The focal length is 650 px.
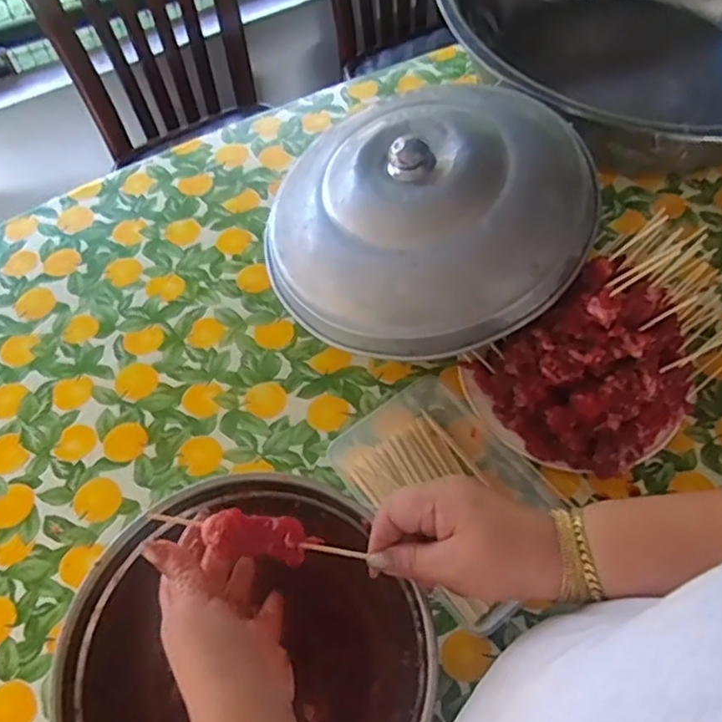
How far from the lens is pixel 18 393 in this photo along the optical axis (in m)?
0.76

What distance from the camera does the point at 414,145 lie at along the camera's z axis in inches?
25.95

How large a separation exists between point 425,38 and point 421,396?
1.27 metres

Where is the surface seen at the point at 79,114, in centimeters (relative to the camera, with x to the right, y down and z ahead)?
(-57.0, -50.1, 131.4)

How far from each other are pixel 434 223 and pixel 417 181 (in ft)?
0.21

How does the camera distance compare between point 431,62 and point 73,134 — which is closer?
point 431,62

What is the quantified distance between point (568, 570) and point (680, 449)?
1.332 feet

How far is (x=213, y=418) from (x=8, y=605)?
0.27 metres

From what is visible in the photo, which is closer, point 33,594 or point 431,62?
point 33,594

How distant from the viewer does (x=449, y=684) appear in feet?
1.97

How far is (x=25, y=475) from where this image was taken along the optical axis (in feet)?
2.31

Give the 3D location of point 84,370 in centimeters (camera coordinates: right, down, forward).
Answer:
(-32.8, 1.1, 77.1)

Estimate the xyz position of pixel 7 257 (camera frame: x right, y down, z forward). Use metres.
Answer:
(-0.469, -0.137, 0.861)

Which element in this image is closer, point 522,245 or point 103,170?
point 522,245

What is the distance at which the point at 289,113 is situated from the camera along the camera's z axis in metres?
1.01

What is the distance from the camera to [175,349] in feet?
2.57

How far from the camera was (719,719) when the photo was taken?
0.689ft

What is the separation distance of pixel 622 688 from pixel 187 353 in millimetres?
628

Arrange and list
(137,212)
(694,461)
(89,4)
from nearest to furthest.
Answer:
(694,461)
(137,212)
(89,4)

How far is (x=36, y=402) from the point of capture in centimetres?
74.9

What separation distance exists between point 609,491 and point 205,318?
0.51 m

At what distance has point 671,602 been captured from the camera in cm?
26.4

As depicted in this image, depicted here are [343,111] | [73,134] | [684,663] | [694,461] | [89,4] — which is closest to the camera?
[684,663]
